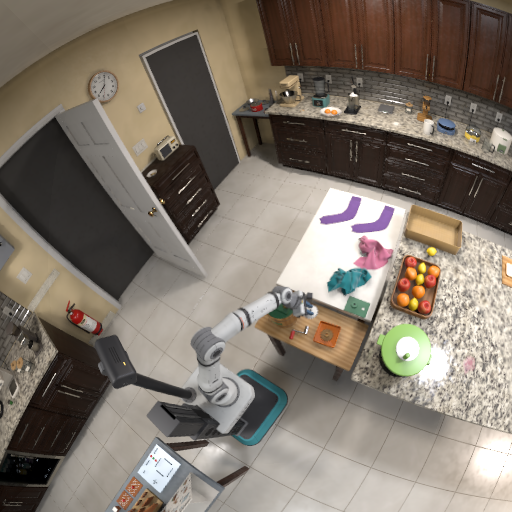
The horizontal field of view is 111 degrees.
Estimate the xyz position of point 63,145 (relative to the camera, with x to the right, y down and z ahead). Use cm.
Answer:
(-166.4, -95.5, 172.4)

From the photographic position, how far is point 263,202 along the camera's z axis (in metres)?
3.187

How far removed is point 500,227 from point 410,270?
2157 mm

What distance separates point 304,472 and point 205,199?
2825 mm

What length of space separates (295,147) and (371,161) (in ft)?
3.086

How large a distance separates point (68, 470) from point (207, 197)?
355.5 centimetres

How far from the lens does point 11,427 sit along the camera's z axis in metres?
1.149

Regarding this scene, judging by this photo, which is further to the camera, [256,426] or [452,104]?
[452,104]

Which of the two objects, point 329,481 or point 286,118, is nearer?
point 329,481

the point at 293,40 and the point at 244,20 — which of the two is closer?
the point at 293,40

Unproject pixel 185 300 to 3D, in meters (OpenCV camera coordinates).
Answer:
(-0.722, 0.456, 2.620)

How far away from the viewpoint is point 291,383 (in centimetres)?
194.7

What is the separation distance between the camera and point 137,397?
82.60 inches

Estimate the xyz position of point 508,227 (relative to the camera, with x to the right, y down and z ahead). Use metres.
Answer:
(2.836, -0.320, 1.996)

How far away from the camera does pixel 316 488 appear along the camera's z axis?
140.0 cm

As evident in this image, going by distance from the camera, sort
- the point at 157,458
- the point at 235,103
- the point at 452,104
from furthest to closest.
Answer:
the point at 235,103 → the point at 452,104 → the point at 157,458

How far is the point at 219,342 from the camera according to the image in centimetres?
83.0

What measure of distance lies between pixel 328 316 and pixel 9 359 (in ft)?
8.991

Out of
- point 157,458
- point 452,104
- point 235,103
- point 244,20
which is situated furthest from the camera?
point 235,103

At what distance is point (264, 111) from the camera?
3012 millimetres

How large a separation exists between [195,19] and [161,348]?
3.604 meters

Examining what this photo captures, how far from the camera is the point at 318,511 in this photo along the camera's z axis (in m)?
1.276

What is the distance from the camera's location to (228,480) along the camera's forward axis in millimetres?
1192
